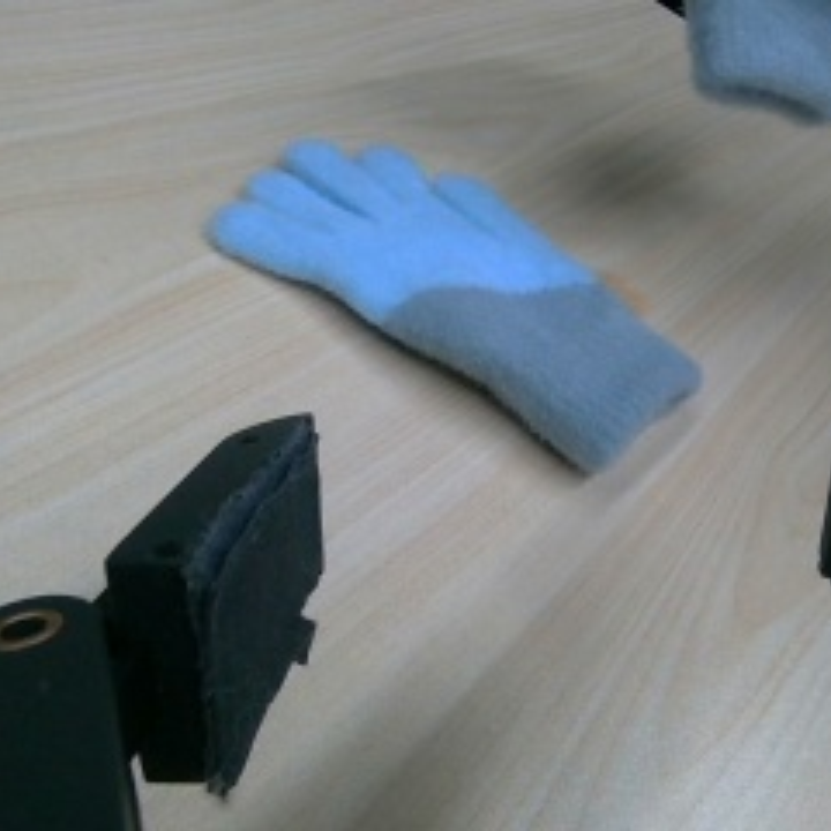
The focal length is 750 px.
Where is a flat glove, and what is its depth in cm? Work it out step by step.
Location: (458, 285)
Edges: (273, 170), (665, 410)
Size in pixels = √((665 − 273)² + (410 − 170)²) = 460 px
Actual size ≈ 13.1 cm
Depth = focal length × actual size ÷ size in pixels = 750 × 13.1 ÷ 460 = 21.4 cm
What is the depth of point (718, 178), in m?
0.33
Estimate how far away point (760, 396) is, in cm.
23.3
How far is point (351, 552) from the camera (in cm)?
15.4
